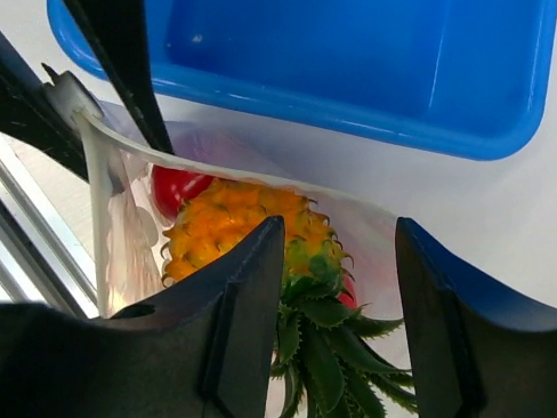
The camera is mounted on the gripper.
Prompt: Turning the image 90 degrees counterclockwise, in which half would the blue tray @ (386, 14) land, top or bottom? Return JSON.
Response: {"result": "top"}

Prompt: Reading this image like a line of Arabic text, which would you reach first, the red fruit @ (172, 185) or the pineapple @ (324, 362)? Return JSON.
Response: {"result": "the pineapple"}

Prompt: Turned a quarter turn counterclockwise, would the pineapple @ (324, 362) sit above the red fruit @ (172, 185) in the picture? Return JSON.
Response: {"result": "yes"}

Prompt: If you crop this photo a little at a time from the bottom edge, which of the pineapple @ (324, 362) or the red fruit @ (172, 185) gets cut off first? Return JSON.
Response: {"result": "the pineapple"}

